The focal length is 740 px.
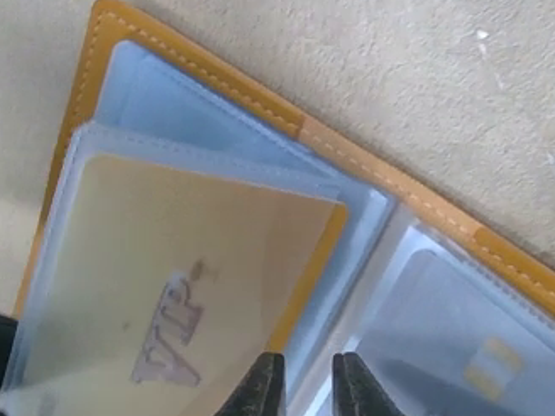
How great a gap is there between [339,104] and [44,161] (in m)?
0.089

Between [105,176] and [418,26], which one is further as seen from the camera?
[418,26]

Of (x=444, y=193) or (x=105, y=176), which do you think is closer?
(x=105, y=176)

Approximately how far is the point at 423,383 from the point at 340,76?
0.215ft

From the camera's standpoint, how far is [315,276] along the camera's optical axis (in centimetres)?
15.9

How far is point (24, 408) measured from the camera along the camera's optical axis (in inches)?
5.65

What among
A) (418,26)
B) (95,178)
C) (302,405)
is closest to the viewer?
(95,178)

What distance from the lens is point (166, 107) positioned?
16.8 cm

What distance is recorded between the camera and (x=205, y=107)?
0.163m

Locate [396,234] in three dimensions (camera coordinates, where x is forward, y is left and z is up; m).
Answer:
(0.152, -0.025, -0.006)

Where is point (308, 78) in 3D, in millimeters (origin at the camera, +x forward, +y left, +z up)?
(159, -7, 27)

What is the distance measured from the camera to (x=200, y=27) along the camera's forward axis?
0.170m

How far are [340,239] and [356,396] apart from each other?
0.048 m

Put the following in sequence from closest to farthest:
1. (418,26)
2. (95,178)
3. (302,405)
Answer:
(95,178)
(418,26)
(302,405)

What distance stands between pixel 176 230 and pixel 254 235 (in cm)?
1.6

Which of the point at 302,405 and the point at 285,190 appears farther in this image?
the point at 302,405

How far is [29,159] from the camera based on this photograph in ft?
0.674

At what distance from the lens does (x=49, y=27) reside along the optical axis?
0.632 ft

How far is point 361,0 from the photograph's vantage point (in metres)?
0.150

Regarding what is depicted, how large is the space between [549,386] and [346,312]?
46 mm

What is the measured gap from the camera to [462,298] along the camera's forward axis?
144 millimetres

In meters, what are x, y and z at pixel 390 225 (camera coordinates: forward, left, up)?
(0.152, -0.023, -0.004)

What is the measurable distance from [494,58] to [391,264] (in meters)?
0.045
